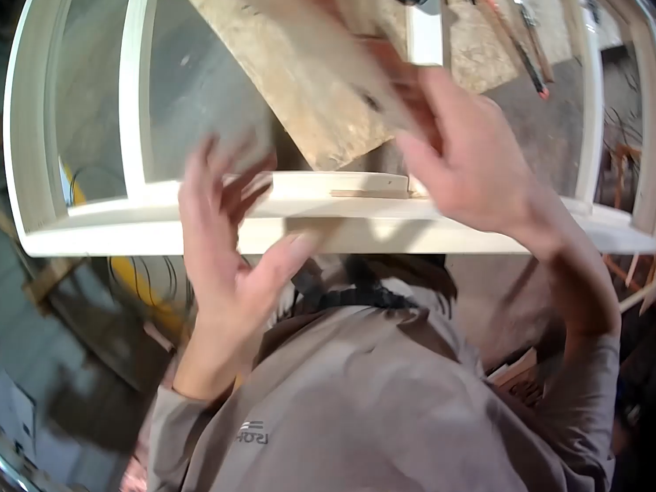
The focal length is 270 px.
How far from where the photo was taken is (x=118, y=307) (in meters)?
1.347

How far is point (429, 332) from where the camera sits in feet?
1.076

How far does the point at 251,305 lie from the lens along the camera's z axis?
171 millimetres

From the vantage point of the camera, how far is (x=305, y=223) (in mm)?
300

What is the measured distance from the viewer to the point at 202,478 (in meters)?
0.169

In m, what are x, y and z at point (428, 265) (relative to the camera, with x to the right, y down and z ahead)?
(0.201, 0.038, 0.517)

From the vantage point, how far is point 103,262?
1270 mm

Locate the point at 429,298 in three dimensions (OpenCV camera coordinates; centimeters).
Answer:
(16.6, 8.5, 41.4)

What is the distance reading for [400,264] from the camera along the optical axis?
18.30 inches

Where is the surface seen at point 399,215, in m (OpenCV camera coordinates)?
(0.083, -0.036, 0.310)

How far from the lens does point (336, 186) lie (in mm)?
386

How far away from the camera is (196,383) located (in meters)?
0.243
